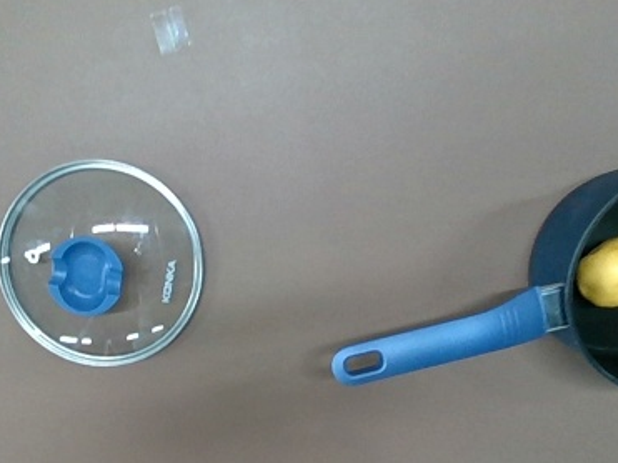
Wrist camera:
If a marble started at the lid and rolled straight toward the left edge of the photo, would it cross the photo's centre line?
no
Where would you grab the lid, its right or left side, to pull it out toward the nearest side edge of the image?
left
